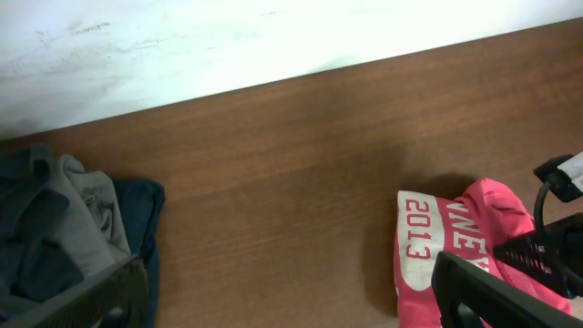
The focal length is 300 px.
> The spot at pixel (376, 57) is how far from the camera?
490 millimeters
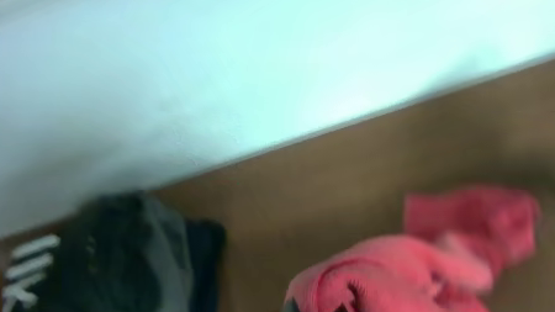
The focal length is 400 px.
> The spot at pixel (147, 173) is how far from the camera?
715 millimeters
